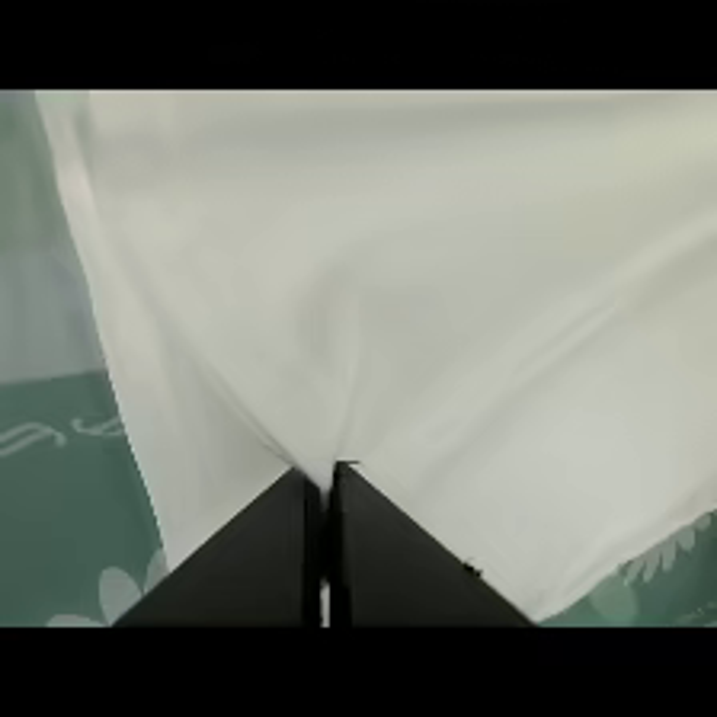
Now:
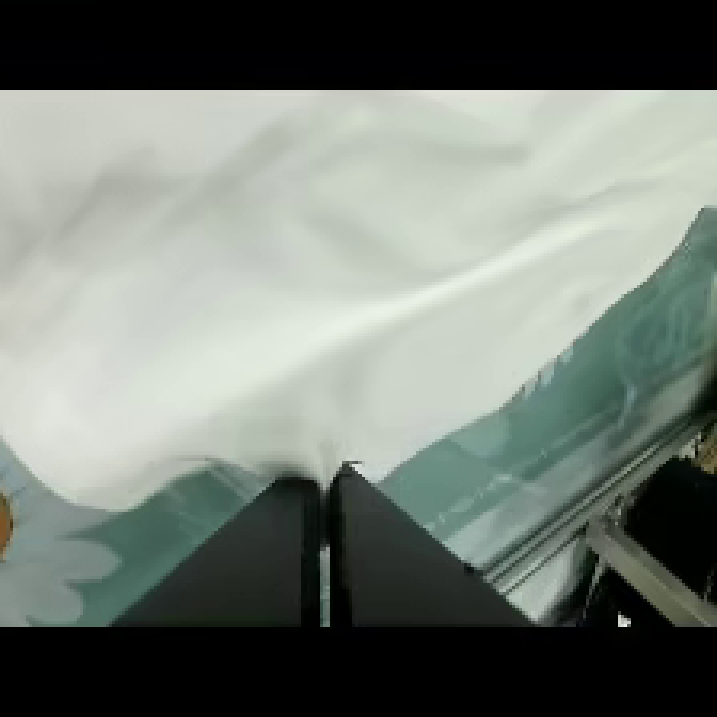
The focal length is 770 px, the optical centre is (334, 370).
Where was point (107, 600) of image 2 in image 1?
out of view
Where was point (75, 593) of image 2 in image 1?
out of view
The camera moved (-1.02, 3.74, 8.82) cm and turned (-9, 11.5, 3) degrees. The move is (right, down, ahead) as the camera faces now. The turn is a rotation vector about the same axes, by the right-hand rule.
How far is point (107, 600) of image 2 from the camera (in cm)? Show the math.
Match in image 1: out of view, so can't triangulate
Depth ≈ 25.8 cm
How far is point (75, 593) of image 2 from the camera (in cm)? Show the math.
Match in image 1: out of view, so can't triangulate
Depth ≈ 24.7 cm
